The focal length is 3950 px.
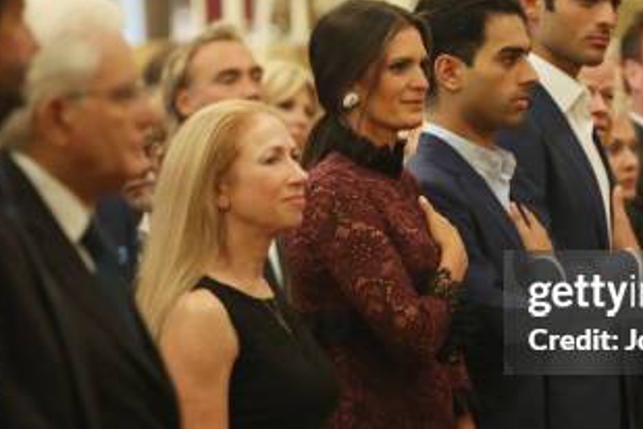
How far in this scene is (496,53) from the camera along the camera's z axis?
316 inches

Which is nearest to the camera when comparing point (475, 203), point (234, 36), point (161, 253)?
point (161, 253)

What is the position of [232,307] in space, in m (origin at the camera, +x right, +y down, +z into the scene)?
(-0.15, 0.16, 6.62)

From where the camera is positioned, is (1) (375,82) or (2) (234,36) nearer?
(1) (375,82)

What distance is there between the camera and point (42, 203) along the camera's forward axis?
5.49 m

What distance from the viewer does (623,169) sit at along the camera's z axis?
9297 millimetres

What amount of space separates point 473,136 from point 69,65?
2648 millimetres

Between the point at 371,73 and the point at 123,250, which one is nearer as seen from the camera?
the point at 371,73

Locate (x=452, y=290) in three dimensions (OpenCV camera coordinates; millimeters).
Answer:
(250, 145, 7537)

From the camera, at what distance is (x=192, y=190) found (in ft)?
22.3

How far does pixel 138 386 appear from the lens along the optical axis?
5557mm

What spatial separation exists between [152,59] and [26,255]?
5731mm

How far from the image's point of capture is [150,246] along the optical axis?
6.80 metres

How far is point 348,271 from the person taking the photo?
7.34m

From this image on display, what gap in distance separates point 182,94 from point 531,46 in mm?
1444

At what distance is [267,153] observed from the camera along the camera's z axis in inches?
269

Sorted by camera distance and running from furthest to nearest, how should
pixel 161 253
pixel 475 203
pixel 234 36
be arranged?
pixel 234 36, pixel 475 203, pixel 161 253

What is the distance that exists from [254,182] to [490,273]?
1.25 metres

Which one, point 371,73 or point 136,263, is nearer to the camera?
point 371,73

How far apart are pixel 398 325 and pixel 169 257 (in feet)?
2.19

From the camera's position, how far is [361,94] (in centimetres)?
766

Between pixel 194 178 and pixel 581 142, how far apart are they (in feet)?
6.00

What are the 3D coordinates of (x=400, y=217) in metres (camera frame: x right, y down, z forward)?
(0.15, 0.01, 7.54)
